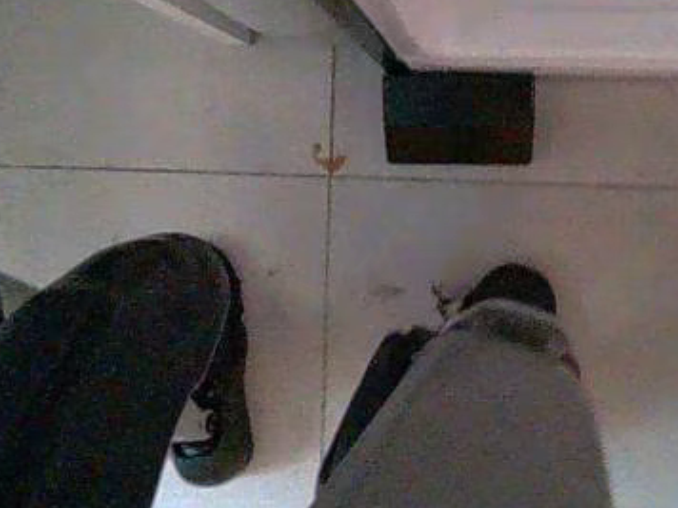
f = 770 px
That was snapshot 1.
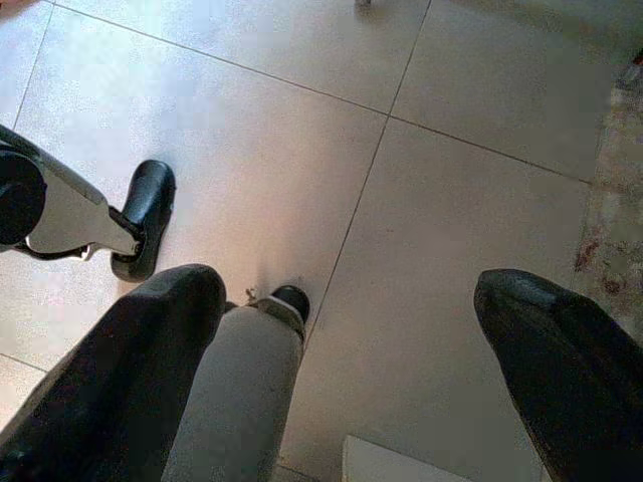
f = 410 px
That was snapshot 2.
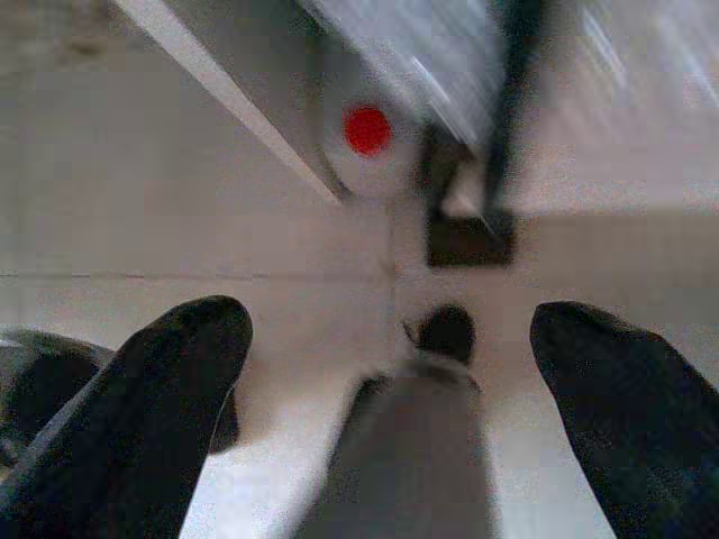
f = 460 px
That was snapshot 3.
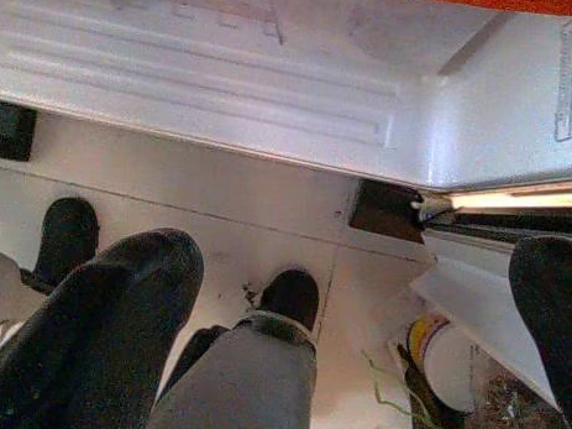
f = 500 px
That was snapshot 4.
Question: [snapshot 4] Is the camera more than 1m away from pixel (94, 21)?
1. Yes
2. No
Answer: 2. No

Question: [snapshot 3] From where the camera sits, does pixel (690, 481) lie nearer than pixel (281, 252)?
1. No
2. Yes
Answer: 2. Yes

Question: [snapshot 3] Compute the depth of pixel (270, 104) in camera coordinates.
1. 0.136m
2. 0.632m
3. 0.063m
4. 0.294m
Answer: 4. 0.294m

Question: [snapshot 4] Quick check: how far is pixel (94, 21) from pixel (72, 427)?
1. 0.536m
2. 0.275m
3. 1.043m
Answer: 1. 0.536m

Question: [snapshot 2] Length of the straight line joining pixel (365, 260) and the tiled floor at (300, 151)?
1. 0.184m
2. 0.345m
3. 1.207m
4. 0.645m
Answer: 1. 0.184m

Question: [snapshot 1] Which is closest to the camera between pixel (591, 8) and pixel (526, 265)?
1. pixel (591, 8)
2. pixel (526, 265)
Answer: 1. pixel (591, 8)

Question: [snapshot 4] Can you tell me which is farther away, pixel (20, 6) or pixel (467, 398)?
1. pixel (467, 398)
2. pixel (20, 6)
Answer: 1. pixel (467, 398)

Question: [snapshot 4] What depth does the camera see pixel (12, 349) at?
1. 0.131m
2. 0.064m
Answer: 2. 0.064m

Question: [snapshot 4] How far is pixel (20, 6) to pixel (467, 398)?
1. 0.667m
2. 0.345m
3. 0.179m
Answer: 1. 0.667m

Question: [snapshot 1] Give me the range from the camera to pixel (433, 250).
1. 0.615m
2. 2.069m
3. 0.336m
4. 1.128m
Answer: 1. 0.615m

